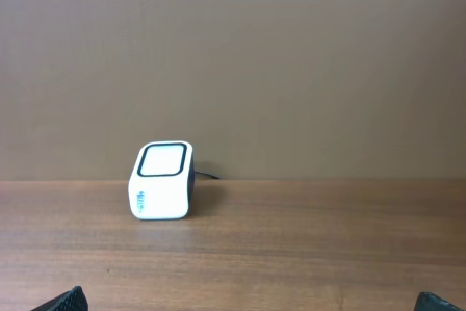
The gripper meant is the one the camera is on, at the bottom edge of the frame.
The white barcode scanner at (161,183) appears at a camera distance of 19.8 inches.
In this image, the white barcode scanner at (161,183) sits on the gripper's left.
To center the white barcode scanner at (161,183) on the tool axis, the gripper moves 5.3 inches left and 5.4 inches down.
